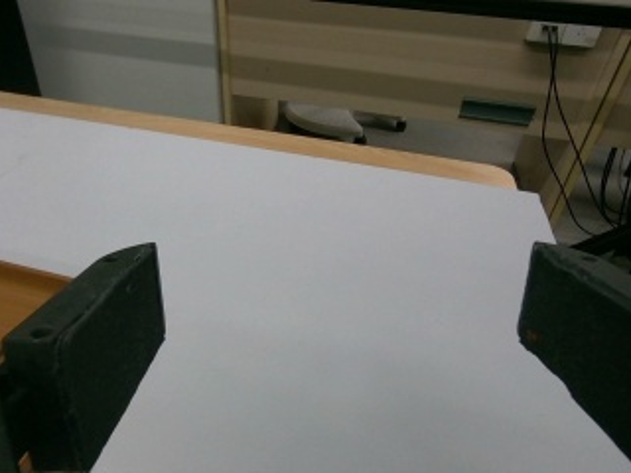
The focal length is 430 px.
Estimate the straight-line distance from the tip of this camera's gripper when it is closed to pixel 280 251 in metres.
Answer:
0.174

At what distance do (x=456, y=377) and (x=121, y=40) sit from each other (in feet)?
5.250

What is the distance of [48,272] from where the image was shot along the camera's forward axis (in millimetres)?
233

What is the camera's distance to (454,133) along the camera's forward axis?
7.167 ft

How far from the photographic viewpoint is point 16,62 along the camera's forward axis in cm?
128.6

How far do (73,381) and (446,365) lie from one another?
0.188m

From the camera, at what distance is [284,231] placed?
0.303m

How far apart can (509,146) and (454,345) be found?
211.2 cm

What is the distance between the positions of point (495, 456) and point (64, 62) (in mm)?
1820

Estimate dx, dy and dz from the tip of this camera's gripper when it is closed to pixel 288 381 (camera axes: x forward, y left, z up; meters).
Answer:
(0.088, 0.018, -0.060)

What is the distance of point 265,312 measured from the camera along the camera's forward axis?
0.778 feet

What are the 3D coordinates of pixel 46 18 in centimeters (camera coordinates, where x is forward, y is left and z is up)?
(144.7, 93.5, 75.7)

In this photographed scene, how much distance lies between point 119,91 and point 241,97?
1.459 feet

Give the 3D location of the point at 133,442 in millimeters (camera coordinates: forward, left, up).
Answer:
(170, 74, -84)

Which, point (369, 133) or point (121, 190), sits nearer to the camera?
point (121, 190)

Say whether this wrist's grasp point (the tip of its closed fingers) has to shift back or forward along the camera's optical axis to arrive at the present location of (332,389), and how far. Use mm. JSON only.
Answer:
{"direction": "forward", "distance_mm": 86}

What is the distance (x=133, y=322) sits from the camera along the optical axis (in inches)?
3.21

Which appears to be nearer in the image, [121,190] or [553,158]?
[121,190]

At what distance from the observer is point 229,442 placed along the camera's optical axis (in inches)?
6.84

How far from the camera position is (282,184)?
36.1 cm

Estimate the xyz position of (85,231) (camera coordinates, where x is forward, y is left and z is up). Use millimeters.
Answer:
(287, 157, 3)

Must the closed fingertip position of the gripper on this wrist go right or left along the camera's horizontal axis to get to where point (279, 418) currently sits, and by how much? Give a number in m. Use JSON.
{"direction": "left", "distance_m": 0.022}

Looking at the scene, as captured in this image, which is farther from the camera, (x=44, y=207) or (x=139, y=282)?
(x=44, y=207)

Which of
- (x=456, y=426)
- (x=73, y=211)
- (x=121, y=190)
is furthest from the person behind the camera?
(x=121, y=190)

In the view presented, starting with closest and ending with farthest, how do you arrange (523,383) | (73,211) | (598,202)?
(523,383) < (73,211) < (598,202)

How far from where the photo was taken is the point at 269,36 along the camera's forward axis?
4.406 feet

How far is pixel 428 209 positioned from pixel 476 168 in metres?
0.149
